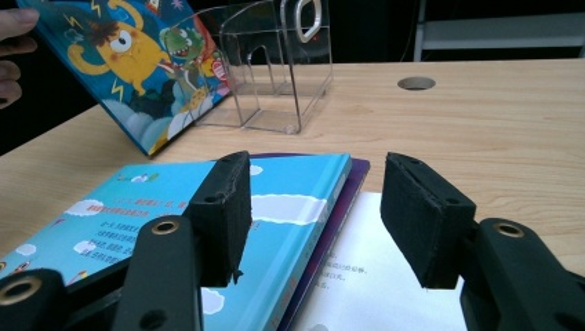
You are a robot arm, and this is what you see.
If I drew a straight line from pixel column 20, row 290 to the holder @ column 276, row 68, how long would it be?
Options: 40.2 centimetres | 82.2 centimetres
40.2 centimetres
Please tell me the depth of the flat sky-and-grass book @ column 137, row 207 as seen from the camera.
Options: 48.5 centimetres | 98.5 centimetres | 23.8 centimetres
23.8 centimetres
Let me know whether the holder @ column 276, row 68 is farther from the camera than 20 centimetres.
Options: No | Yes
Yes
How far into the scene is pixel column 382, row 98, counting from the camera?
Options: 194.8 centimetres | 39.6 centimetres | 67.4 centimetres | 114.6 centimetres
39.6 centimetres
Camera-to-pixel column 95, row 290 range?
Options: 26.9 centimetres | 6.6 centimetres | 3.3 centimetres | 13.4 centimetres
6.6 centimetres
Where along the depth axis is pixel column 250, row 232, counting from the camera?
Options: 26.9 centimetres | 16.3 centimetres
16.3 centimetres
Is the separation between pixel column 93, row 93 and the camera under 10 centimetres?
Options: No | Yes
No
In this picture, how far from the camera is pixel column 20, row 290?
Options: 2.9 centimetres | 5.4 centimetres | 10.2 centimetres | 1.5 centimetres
5.4 centimetres
